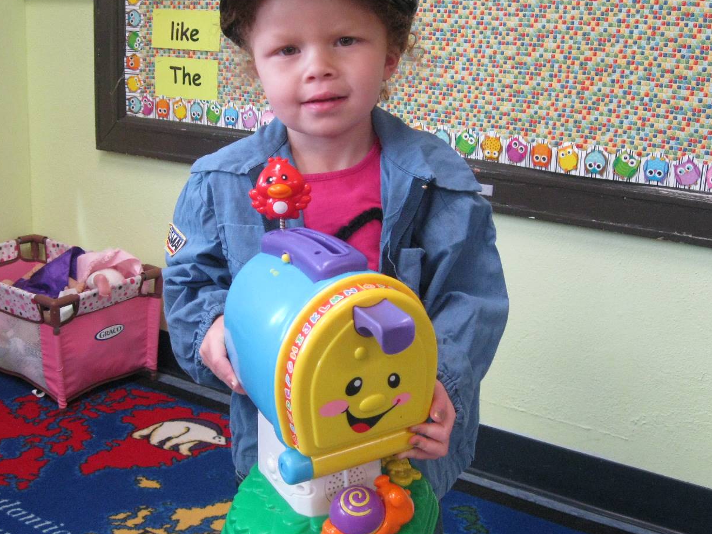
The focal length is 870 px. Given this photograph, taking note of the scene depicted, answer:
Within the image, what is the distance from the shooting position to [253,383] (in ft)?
2.49

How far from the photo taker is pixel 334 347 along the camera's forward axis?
0.68m

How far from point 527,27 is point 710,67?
0.32m

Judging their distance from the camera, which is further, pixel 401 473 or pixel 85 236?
pixel 85 236

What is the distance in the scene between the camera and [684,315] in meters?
1.58

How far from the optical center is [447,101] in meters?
1.69

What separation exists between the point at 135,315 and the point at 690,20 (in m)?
1.39

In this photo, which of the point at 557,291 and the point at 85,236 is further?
the point at 85,236

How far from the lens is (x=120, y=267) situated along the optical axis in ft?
7.09

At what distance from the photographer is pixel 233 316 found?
31.1 inches

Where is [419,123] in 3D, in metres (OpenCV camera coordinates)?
(0.13, -0.29, 1.73)

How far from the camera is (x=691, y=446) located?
1.62 m

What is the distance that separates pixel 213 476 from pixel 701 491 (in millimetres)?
928

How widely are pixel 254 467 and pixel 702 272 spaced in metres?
1.00

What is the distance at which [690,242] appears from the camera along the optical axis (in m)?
1.53

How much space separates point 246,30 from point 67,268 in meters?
1.39

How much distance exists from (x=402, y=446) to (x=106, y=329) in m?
1.44

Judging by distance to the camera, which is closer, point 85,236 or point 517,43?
point 517,43

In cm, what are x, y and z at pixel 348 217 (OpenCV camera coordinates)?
(-1, -5, 93)

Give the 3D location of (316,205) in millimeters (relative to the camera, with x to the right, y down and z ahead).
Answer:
(-42, -66, 925)

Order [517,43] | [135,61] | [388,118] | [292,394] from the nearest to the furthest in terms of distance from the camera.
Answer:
[292,394] → [388,118] → [517,43] → [135,61]

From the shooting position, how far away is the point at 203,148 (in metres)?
2.00

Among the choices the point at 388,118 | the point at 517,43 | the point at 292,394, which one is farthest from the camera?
the point at 517,43
